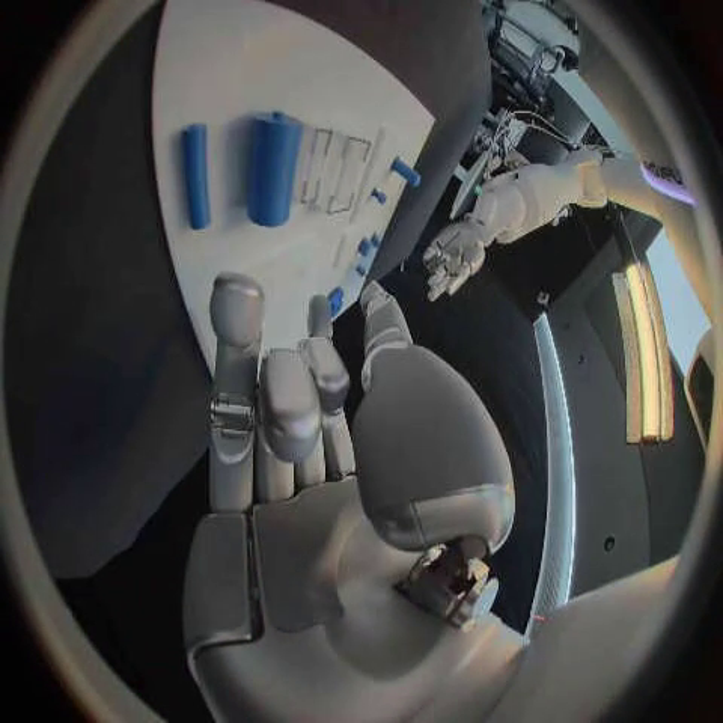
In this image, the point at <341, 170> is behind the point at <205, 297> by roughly 2.5cm.
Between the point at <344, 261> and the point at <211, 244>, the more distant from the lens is the point at <344, 261>.
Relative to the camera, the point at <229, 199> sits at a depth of 11.0cm.
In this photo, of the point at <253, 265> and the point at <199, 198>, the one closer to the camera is the point at <199, 198>.
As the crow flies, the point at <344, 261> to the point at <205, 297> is 23.6cm.
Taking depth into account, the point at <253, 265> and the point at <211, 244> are 5.3cm apart.
